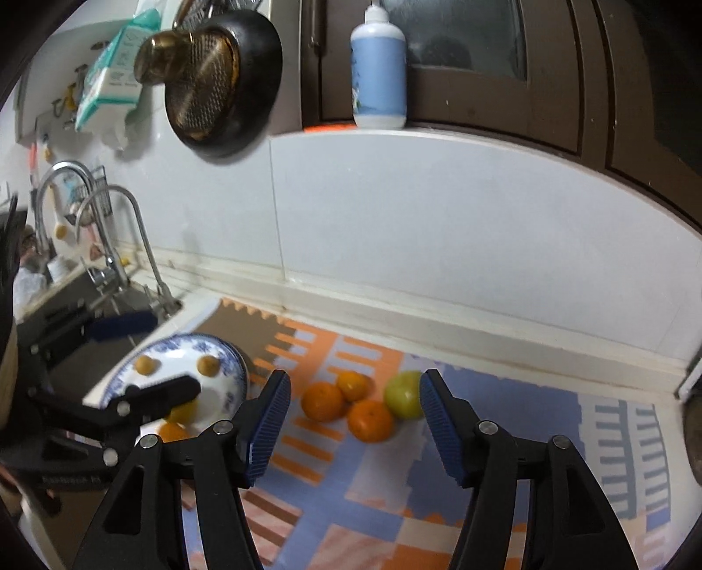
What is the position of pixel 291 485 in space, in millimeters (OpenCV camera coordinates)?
(-55, 157, 189)

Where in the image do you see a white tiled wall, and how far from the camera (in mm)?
(438, 245), 276 mm

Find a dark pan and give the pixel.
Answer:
(219,83)

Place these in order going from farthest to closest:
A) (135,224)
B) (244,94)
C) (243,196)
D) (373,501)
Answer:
(135,224), (243,196), (244,94), (373,501)

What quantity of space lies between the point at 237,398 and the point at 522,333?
1.080ft

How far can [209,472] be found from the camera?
0.053 m

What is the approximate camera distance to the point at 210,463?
0.057m

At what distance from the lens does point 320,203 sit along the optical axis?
30.1 centimetres

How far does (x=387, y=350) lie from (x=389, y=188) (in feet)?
0.607

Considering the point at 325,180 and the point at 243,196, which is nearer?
the point at 325,180

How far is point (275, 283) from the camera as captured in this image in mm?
383

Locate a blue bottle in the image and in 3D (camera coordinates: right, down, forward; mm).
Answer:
(378, 70), at (23, -233, 198)

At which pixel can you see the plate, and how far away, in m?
(228,364), 0.291 m

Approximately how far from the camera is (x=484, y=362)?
304 millimetres

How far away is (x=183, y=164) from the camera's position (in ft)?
1.116

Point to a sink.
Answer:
(74, 298)

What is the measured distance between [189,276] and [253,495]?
1.421ft

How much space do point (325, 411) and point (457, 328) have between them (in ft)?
0.588

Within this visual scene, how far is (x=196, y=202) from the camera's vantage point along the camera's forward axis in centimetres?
37.5

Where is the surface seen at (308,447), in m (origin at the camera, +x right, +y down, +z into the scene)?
(-0.043, 0.134, 0.222)

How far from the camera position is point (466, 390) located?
0.269 m

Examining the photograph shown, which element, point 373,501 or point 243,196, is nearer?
point 373,501
